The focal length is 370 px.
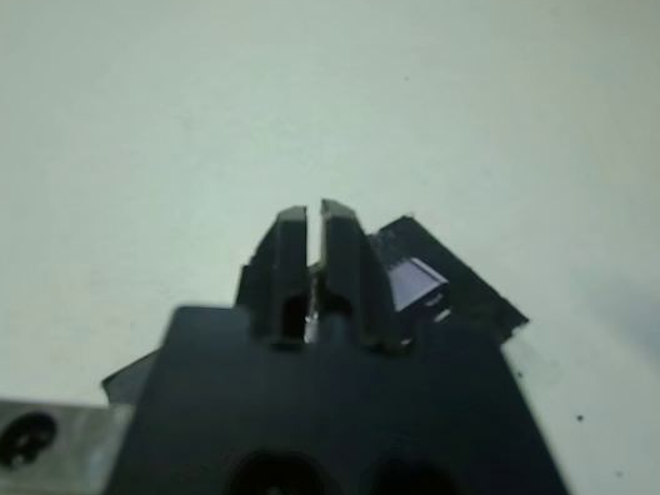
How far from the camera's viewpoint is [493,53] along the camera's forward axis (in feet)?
0.995

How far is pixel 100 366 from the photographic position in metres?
0.123

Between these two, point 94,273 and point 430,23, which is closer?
point 94,273

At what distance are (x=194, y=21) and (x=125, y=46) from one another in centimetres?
6.5

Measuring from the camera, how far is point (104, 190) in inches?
6.85

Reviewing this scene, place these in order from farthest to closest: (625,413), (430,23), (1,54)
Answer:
(430,23) → (1,54) → (625,413)

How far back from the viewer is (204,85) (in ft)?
0.788

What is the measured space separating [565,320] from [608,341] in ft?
0.048

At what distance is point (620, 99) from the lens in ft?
0.851

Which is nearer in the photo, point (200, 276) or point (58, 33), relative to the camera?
point (200, 276)

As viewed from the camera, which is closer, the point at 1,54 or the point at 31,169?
the point at 31,169

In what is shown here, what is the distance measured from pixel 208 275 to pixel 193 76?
0.167m

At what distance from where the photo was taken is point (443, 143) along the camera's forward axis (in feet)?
0.721

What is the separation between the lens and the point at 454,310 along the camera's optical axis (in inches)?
4.65

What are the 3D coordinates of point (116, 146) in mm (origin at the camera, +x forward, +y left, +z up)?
(195, 116, 55)

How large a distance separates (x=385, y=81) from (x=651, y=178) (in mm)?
165

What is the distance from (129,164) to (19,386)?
0.376 feet

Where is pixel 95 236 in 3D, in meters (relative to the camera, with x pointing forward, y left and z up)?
(0.156, 0.102, 0.005)

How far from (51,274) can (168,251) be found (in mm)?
45

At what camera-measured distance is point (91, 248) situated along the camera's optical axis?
15.2 centimetres

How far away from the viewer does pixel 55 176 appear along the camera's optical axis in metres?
0.178

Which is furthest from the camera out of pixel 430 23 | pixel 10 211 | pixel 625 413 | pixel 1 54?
pixel 430 23

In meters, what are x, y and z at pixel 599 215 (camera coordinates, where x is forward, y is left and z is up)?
(0.179, -0.126, 0.015)
